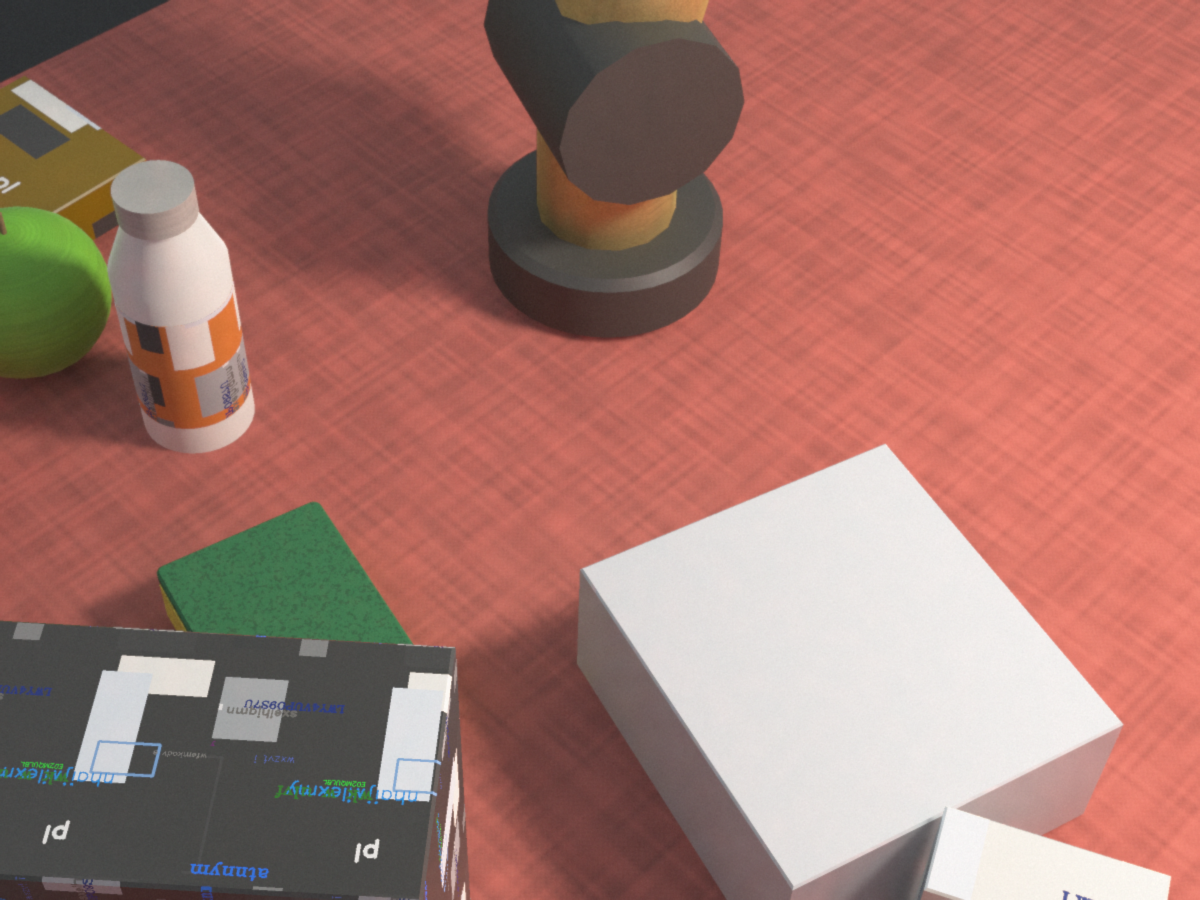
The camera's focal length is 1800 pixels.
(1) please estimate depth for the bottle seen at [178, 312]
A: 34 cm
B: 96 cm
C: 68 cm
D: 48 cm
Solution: C
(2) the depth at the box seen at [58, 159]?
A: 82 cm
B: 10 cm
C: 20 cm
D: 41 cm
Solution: A
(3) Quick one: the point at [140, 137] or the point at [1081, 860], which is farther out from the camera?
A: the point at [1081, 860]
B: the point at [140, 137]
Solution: B
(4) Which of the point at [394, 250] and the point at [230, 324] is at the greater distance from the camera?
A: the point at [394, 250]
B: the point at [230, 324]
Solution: A
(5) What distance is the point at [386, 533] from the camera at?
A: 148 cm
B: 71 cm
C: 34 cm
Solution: B
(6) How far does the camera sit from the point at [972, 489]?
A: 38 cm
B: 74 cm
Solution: B
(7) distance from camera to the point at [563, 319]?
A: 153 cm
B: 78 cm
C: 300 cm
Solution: B
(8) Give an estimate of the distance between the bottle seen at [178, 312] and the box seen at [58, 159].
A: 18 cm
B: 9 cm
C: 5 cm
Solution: A
